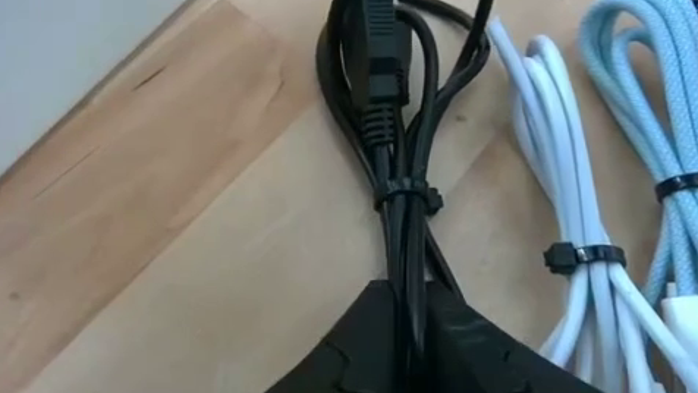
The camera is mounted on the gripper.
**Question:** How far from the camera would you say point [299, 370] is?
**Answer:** Roughly 0.064 m.

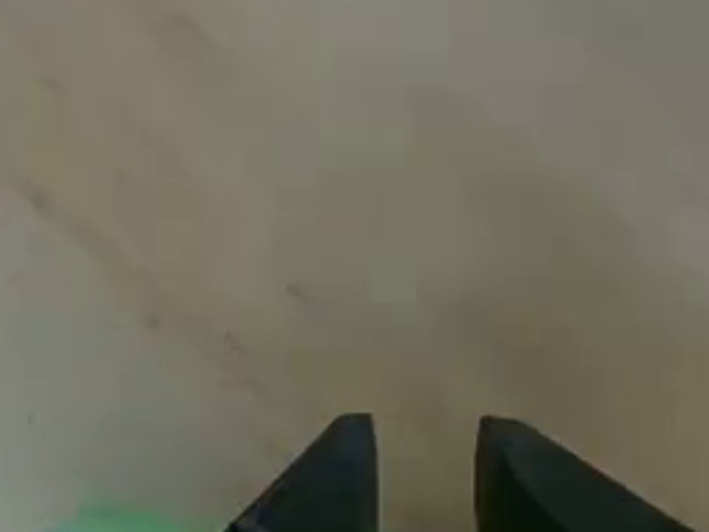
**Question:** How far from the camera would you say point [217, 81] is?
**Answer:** Roughly 0.119 m.

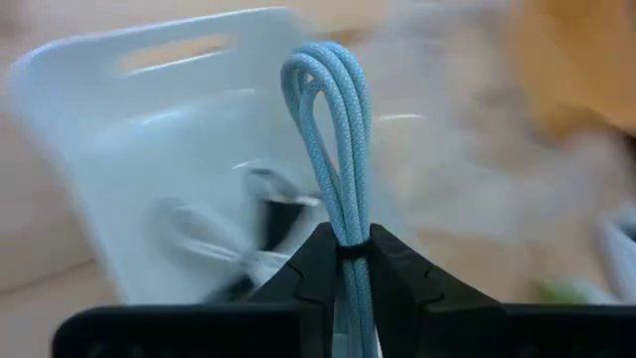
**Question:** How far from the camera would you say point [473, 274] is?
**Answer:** Roughly 0.302 m.

